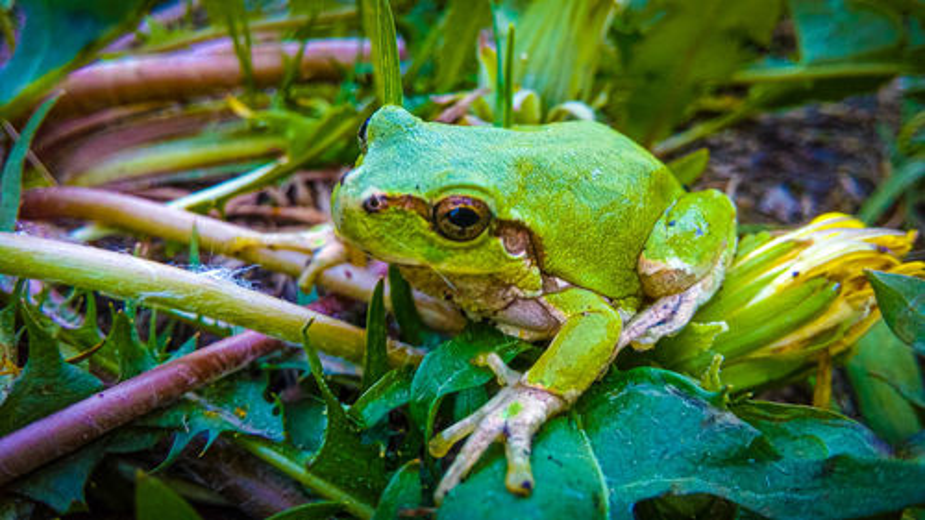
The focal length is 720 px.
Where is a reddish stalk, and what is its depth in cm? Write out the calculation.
Position in the image: (209, 239)
Edge pixels: (28, 191), (461, 317)
Size in the image = √((461 − 28)² + (317 − 191)²) = 451 px
Physical size ≈ 4.5 cm
Distance from the camera = focal length × physical size ÷ size in the image = 720 × 4.5 ÷ 451 = 7.2 cm
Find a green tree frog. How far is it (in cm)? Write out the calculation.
Position in the image: (533, 254)
Edge pixels: (348, 173), (689, 317)
Size in the image = √((689 − 348)² + (317 − 173)²) = 370 px
Physical size ≈ 3.0 cm
Distance from the camera = focal length × physical size ÷ size in the image = 720 × 3.0 ÷ 370 = 5.8 cm
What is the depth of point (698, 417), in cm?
5.0
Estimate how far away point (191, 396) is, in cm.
5.8
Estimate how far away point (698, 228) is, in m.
0.063
